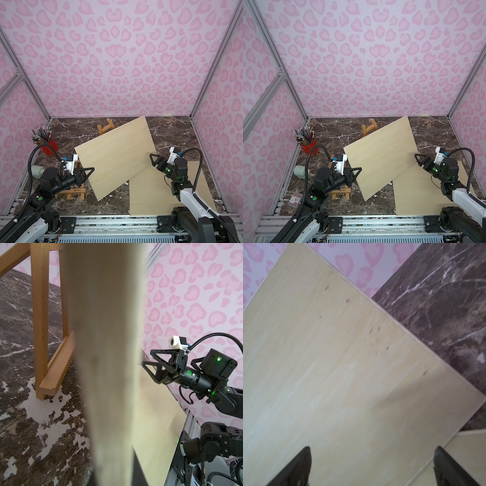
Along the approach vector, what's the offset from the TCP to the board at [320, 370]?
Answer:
That'd be 9.5 cm.
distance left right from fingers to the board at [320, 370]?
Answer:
Roughly 6.8 cm to the left for the board at [320, 370].
